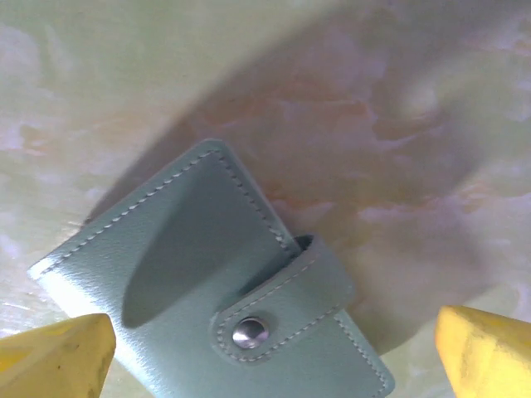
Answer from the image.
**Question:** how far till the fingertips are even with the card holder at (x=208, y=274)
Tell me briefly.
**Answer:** Estimated 0.8 centimetres.

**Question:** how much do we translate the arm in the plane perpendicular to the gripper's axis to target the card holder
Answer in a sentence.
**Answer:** It needs 1.9 centimetres left and 1.2 centimetres up.

